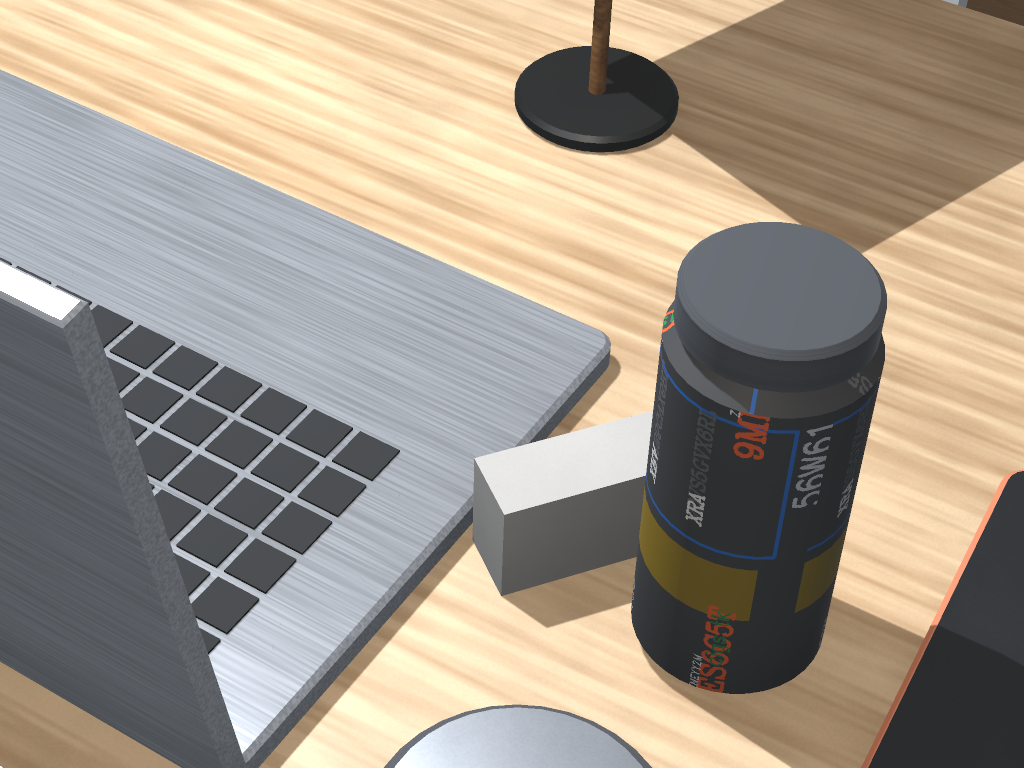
The jar at x=755, y=452 has a depth from the camera of 19.9 inches.
The jar at x=755, y=452 and the block at x=561, y=503 sit about 3.9 inches from each other.
The 3D distance between point x=337, y=116 and point x=928, y=354 comes to 10.3 inches.
Seen from the camera, the block at x=561, y=503 lies at a depth of 23.2 inches.
Measured from the camera, the closer of point x=531, y=503 and point x=928, y=354 is point x=531, y=503.
